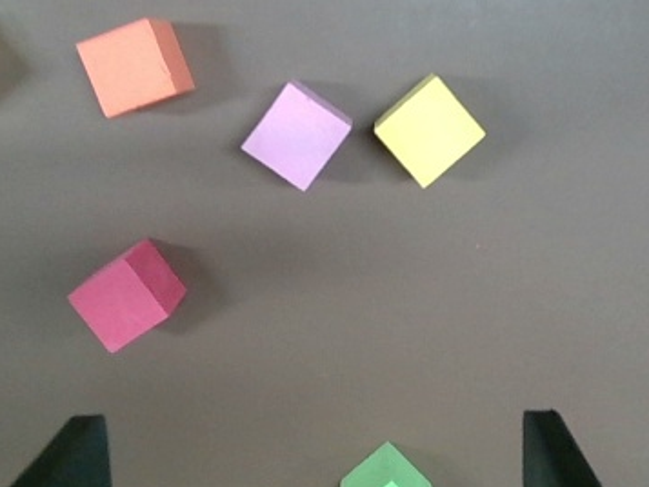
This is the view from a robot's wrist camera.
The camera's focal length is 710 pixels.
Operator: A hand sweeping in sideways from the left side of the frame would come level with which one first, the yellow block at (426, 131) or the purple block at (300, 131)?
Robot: the purple block
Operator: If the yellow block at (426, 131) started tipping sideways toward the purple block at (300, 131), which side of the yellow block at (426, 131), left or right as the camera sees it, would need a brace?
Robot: left
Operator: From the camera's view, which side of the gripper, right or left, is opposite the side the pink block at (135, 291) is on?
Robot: right
